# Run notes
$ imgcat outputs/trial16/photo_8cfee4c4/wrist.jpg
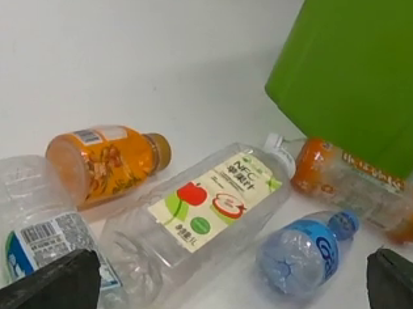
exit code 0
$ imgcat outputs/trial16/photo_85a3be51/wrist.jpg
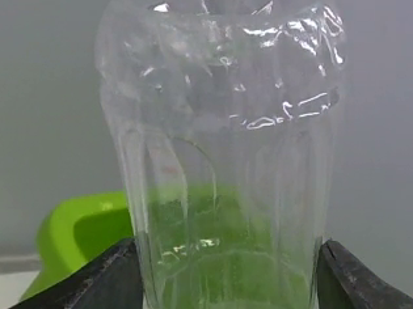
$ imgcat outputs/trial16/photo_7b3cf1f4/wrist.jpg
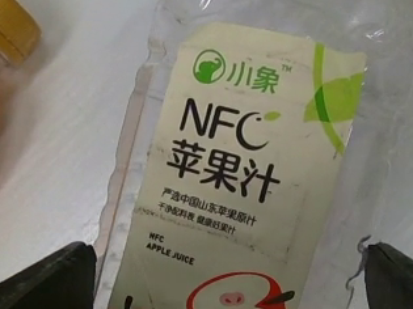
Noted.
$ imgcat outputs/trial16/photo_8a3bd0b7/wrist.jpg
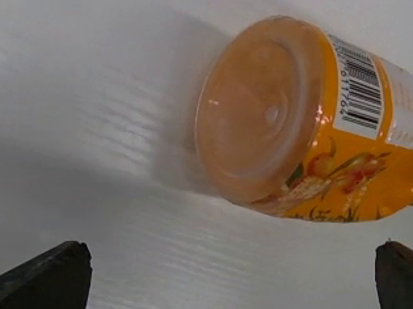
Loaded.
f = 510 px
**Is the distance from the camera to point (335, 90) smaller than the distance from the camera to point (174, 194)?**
yes

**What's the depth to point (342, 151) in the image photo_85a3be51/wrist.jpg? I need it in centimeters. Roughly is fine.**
62

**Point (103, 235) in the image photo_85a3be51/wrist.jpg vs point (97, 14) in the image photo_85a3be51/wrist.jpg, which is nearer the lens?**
point (103, 235) in the image photo_85a3be51/wrist.jpg

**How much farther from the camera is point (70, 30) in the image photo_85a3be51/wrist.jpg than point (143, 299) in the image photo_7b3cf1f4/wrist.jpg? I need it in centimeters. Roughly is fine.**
42

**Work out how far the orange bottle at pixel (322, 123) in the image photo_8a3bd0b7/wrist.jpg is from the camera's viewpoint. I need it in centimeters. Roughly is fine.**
14

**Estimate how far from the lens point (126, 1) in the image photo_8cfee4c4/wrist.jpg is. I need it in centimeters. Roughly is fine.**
74

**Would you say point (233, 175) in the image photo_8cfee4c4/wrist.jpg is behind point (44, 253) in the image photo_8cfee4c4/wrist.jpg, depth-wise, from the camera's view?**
yes

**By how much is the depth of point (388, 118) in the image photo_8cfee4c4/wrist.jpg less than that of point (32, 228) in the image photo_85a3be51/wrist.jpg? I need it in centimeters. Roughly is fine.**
21

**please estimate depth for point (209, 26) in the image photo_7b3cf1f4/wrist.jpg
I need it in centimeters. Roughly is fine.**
13

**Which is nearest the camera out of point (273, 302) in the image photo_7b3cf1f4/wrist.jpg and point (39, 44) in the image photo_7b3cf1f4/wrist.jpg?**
point (273, 302) in the image photo_7b3cf1f4/wrist.jpg

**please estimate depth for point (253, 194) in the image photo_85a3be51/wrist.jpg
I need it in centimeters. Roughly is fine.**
15

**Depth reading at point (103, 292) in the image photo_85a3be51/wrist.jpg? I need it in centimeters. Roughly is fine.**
11

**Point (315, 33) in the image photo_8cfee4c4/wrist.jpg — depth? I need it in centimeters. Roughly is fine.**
62

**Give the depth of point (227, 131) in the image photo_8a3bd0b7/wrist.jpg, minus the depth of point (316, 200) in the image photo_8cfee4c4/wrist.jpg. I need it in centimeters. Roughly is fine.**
-43

